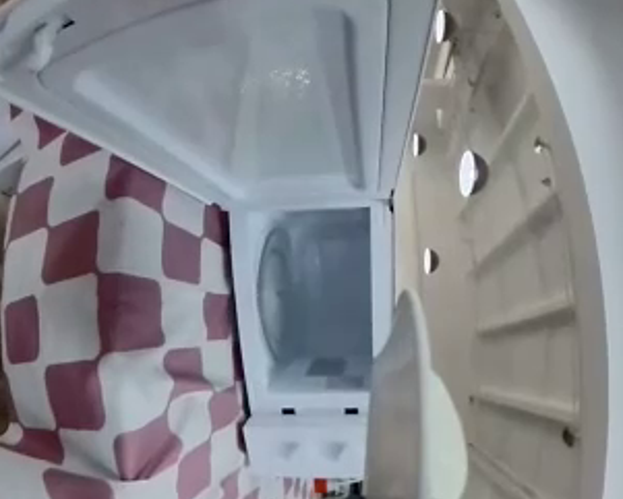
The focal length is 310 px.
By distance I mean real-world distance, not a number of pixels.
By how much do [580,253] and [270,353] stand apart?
1.720m

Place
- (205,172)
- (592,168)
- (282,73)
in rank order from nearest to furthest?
(282,73) < (205,172) < (592,168)

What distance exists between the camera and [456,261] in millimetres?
5404

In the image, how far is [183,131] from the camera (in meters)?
0.267

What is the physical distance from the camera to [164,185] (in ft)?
1.195

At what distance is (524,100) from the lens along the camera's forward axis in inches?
134.82

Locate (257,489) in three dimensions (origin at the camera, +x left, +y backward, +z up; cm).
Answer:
(11.8, -46.8, -43.2)

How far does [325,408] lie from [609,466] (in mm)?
1638

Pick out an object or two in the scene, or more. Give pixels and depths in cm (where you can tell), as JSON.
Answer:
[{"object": "microwave", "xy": [319, 299], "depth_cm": 72.6}, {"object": "plate", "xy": [398, 437]}]

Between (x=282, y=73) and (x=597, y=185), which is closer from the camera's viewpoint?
(x=282, y=73)

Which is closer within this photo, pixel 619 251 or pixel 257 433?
pixel 257 433

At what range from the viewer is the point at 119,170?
31.6cm

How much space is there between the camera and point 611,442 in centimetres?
88.0

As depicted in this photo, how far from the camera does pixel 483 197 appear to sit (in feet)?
16.513

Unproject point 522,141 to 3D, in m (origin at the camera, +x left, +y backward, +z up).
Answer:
(-2.778, -3.801, 1.647)

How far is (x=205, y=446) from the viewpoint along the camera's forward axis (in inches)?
13.90

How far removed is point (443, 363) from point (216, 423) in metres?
5.628

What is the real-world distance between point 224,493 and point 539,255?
4695 mm
